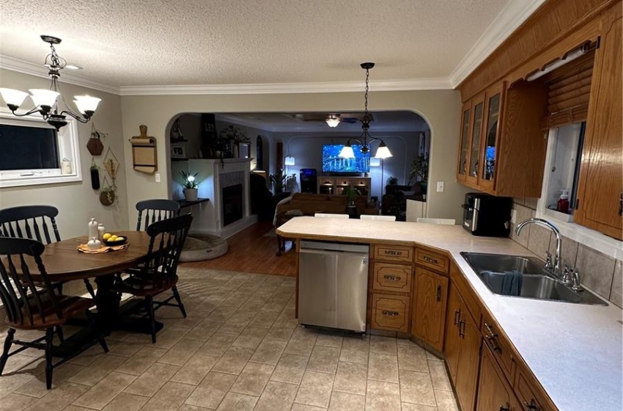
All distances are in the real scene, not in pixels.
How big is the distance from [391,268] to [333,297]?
0.55 m

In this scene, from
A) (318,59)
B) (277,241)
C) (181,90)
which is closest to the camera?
(318,59)

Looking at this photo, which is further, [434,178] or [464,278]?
[434,178]

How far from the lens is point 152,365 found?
7.97 ft

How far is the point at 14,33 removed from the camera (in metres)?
2.39

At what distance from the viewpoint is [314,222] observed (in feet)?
10.9

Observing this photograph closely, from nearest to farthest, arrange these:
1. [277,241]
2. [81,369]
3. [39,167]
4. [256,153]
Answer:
[81,369] < [39,167] < [277,241] < [256,153]

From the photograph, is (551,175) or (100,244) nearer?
(551,175)

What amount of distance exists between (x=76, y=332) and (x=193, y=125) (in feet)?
13.8

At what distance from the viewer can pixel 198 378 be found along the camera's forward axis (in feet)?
7.55

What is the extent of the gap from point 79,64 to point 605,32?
13.1 ft

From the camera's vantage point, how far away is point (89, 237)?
284cm

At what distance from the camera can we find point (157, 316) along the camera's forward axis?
319cm

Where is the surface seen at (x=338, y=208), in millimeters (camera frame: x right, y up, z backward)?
(474, -45, -5836)

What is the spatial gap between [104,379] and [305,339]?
58.3 inches

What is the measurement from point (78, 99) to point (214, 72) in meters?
1.31

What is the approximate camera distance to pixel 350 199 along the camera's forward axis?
5754 mm

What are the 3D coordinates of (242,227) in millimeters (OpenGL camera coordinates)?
(-1480, -467, -7105)

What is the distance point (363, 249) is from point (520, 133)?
55.0 inches

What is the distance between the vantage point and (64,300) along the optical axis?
242 cm

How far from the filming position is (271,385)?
2.24m

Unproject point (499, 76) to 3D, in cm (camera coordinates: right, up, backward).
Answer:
(134, 91, -234)

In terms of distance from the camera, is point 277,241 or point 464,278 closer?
point 464,278
